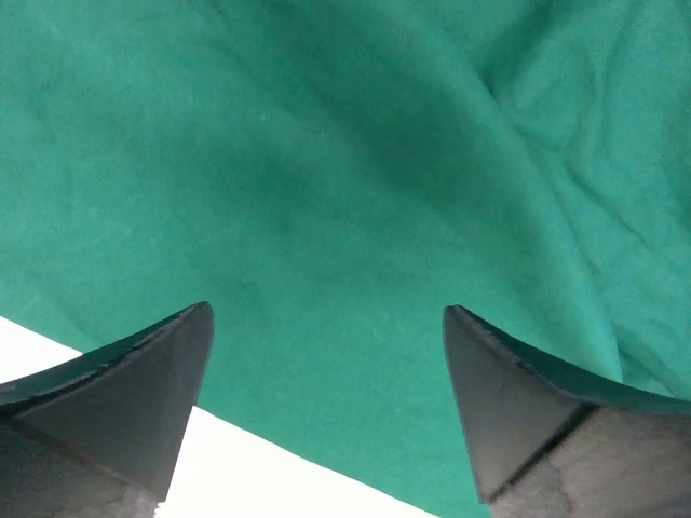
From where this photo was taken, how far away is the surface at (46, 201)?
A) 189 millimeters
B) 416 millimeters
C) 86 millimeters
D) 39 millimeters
A
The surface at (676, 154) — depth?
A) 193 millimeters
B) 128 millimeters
A
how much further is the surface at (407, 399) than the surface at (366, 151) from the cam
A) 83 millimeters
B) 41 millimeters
A
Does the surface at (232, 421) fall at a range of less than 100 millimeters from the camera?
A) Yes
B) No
B
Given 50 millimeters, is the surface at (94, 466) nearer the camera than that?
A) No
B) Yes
A
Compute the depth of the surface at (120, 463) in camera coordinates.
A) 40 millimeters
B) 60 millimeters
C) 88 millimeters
C
